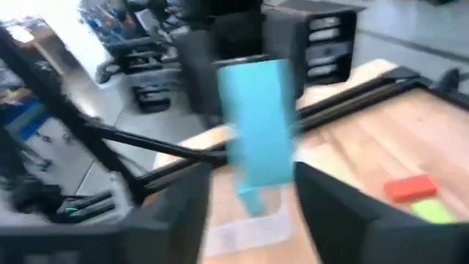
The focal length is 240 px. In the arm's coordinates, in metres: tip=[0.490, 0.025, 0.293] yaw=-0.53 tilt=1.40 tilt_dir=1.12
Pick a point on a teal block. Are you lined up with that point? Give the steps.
Teal block: pixel (256, 83)
Where the gripper would land if lowered vertically: (259, 176)
Gap right in the image ≈ 0.014 m
Gap up in the image ≈ 0.020 m
Image right, in the arm's axes = (cos(yaw), sin(yaw)) = (cos(-0.53), sin(-0.53)) = (0.863, -0.506)
Image up, in the arm's axes = (-sin(yaw), cos(yaw)) = (0.506, 0.863)
Move = gap right · image right + gap up · image up = 0.014 · (0.863, -0.506) + 0.020 · (0.506, 0.863) = (0.022, 0.010) m
Goal = tip + move = (0.490, 0.025) + (0.022, 0.010) = (0.512, 0.035) m
Length of the move = √(0.022² + 0.010²) = 0.024 m
Lined up (within 0.02 m)? 0.024 ≥ 0.02, so no
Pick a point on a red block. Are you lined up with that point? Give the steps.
Red block: pixel (404, 190)
Where the gripper would land if lowered vertically: (259, 176)
Gap right in the image ≈ 0.149 m
Gap up in the image ≈ 0.173 m, after correcting for the viewing angle (in raw pixels, the point is below the landing spot)
Image right, in the arm's axes = (cos(yaw), sin(yaw)) = (cos(-0.53), sin(-0.53)) = (0.863, -0.506)
Image up, in the arm's axes = (-sin(yaw), cos(yaw)) = (0.506, 0.863)
Move = gap right · image right + gap up · image up = 0.149 · (0.863, -0.506) + 0.173 · (0.506, 0.863) = (0.216, 0.074) m
Goal = tip + move = (0.490, 0.025) + (0.216, 0.074) = (0.706, 0.099) m
Length of the move = √(0.216² + 0.074²) = 0.228 m
Lined up (within 0.02 m)? 0.228 ≥ 0.02, so no
